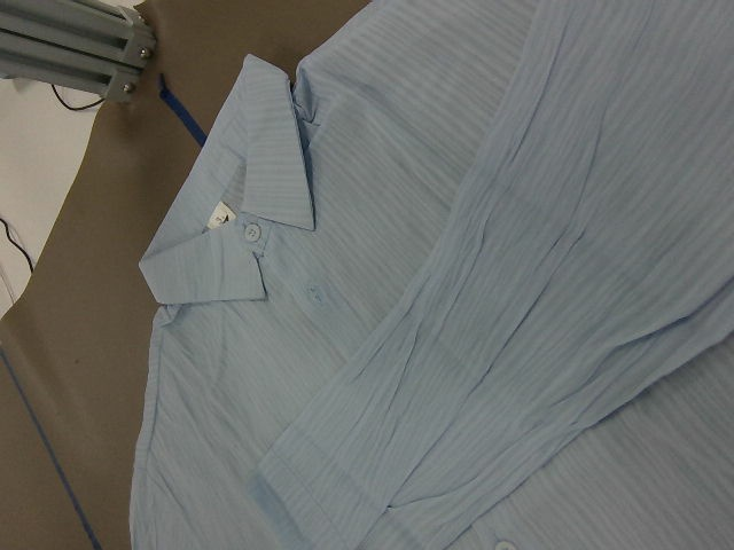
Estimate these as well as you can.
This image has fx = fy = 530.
1. distance camera the spot at pixel (517, 69)
No need to be exact.
The camera is 27 centimeters from the spot at pixel (517, 69).
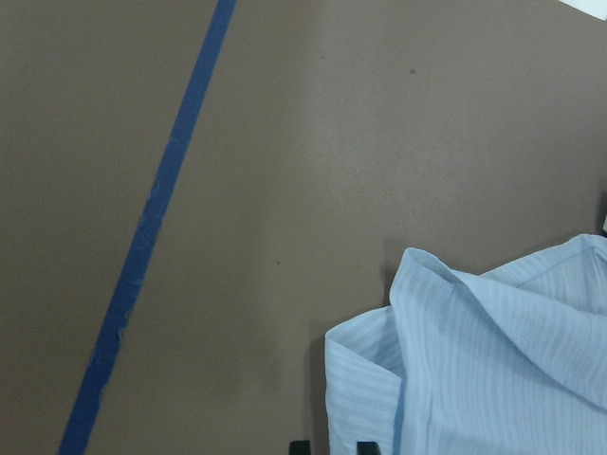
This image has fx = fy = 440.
2. distance camera the spot at pixel (562, 293)
No need to be exact.
The camera is 26 centimeters from the spot at pixel (562, 293).
